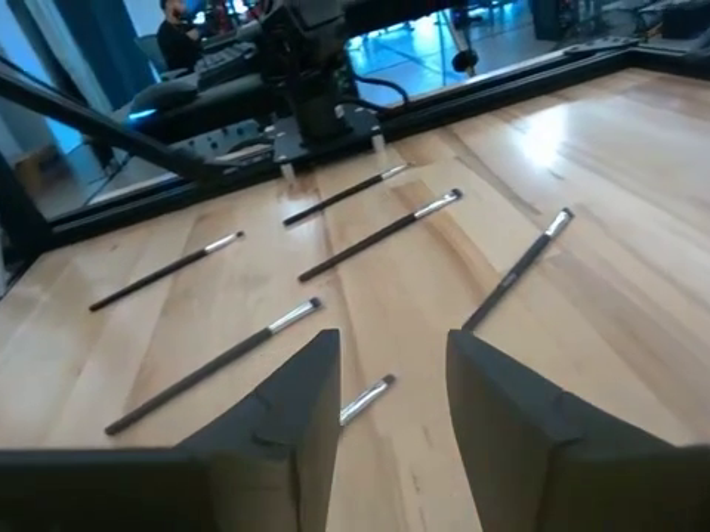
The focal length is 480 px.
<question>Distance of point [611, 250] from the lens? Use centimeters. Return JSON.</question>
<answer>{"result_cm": 27.7}</answer>
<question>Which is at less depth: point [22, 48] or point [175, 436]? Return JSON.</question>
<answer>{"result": "point [175, 436]"}</answer>
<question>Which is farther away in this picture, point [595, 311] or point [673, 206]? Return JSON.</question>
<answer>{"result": "point [673, 206]"}</answer>
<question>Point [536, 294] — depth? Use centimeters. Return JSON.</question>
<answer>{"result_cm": 26.2}</answer>
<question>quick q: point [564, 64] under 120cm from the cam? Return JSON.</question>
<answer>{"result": true}</answer>
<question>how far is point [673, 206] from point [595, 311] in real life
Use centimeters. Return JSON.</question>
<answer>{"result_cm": 11.4}</answer>
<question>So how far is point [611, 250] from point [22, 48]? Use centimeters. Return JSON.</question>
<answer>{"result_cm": 508.6}</answer>
